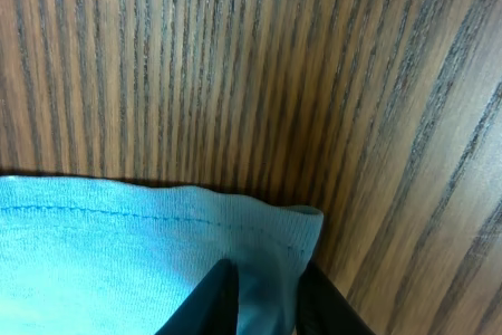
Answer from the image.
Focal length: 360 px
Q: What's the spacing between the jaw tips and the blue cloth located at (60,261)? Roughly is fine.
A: Around 2 inches, I'd say.
